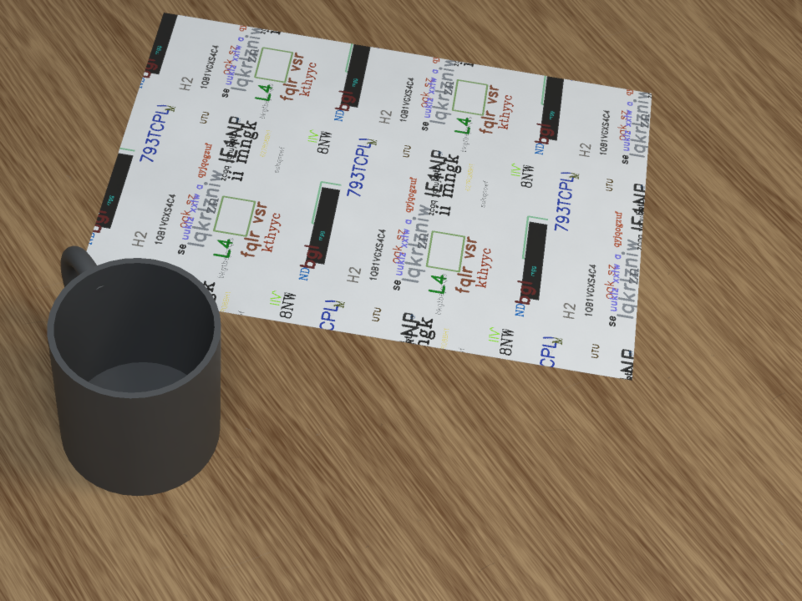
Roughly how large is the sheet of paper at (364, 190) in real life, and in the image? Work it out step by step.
Actual size ~ 29.6 cm
Opposite edges: (119, 150), (641, 236)
Size in pixels = sqrt((641 - 119)**2 + (236 - 150)**2) = 529 px
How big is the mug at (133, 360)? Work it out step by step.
Actual size ~ 11.6 cm
Opposite edges: (132, 495), (134, 258)
Size in pixels = sqrt((134 - 132)**2 + (495 - 258)**2) = 237 px
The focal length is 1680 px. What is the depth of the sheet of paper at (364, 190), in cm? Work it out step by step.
Depth = focal length * actual size / size in pixels = 1680 * 29.6 / 529 = 94.0 cm
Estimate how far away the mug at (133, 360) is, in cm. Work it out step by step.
Depth = focal length * actual size / size in pixels = 1680 * 11.6 / 237 = 82.2 cm
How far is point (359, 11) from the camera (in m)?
1.027
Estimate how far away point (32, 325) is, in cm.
86.9
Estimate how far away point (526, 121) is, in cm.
98.5
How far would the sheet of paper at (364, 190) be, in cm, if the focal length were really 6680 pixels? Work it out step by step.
Depth = focal length * actual size / size in pixels = 6680 * 29.6 / 529 = 373.8 cm
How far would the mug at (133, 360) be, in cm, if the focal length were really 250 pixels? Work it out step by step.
Depth = focal length * actual size / size in pixels = 250 * 11.6 / 237 = 12.2 cm
